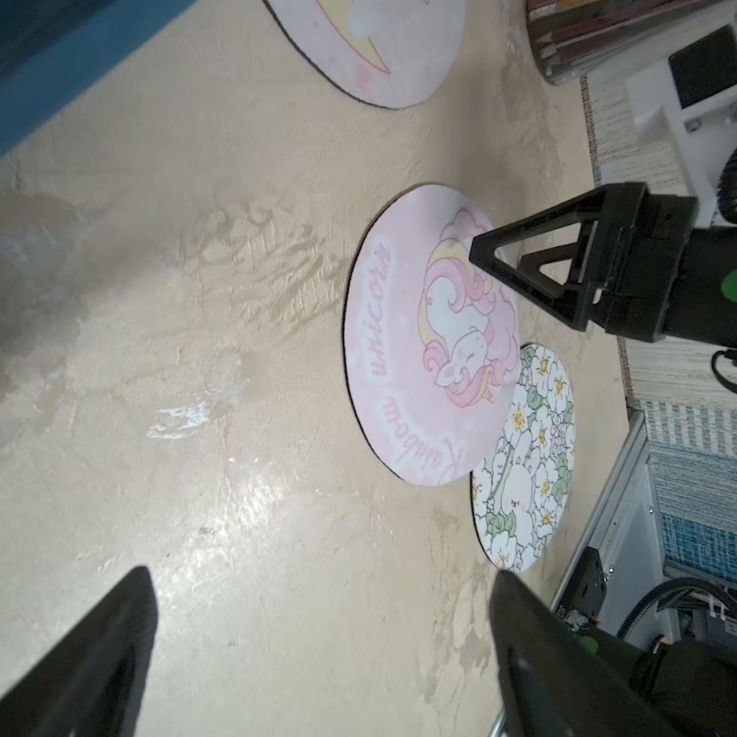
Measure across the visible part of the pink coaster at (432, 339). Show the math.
Physical span ≈ 17.2 cm
Edge pixels: (416, 188), (445, 483)
Span in pixels = √((445 − 416)² + (483 − 188)²) = 296 px
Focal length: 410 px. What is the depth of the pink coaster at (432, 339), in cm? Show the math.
Depth = focal length × physical span / span in pixels = 410 × 17.2 / 296 = 23.8 cm
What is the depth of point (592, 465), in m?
0.43
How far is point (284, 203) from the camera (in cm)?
18.2
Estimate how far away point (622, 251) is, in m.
0.21
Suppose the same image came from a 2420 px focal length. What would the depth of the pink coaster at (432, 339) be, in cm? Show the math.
Depth = focal length × physical span / span in pixels = 2420 × 17.2 / 296 = 140.6 cm
